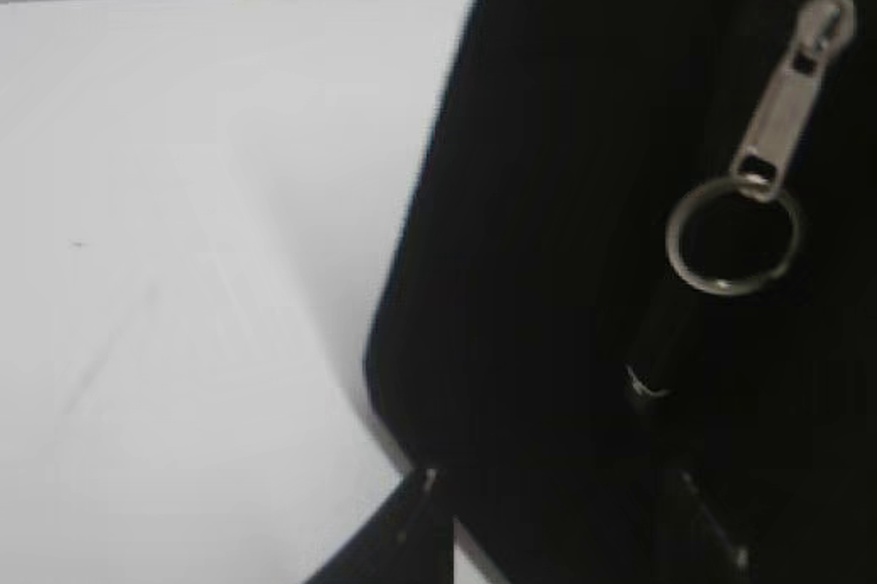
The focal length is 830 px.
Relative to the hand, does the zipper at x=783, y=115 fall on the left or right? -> Right.
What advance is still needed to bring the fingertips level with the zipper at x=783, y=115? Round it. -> Approx. 4 cm.
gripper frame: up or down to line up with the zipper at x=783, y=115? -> Up.
